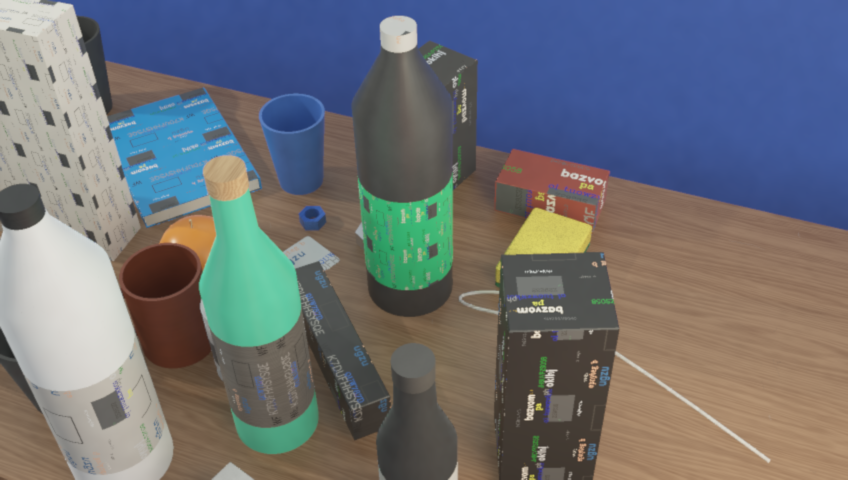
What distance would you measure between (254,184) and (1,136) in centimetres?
27.5

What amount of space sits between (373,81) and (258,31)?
677 mm

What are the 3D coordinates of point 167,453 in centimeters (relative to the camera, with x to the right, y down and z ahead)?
(-22.6, 18.8, 87.5)

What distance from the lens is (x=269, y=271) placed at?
75.7 cm

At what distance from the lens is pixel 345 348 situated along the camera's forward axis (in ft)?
2.999

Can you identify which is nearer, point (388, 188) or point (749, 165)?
point (388, 188)

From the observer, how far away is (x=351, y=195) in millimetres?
1134

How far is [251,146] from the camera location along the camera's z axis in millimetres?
1202

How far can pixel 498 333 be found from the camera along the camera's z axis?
82.1 centimetres

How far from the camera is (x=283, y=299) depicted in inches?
30.28

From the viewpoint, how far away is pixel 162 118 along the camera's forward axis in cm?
121.6

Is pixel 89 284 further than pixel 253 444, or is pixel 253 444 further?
pixel 253 444

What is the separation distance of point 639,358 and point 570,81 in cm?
48.1

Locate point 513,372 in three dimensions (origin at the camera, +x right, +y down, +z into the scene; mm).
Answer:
(67, 99, 746)

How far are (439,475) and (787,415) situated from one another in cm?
37.0

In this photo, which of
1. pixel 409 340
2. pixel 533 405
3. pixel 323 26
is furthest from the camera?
pixel 323 26

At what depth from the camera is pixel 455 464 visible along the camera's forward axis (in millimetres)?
737
